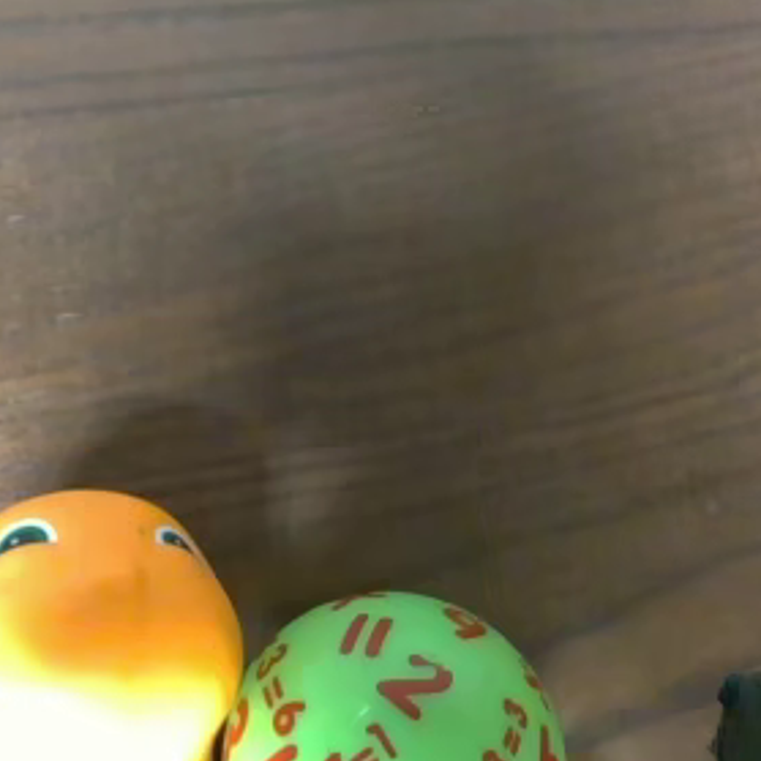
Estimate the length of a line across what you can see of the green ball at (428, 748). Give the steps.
Actual size ≈ 6.1 cm
Edges: (225, 748), (563, 748)
Size in the image = 563 - 225 = 338 px
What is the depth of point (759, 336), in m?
0.23
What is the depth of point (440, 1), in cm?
25.7
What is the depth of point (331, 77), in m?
0.25
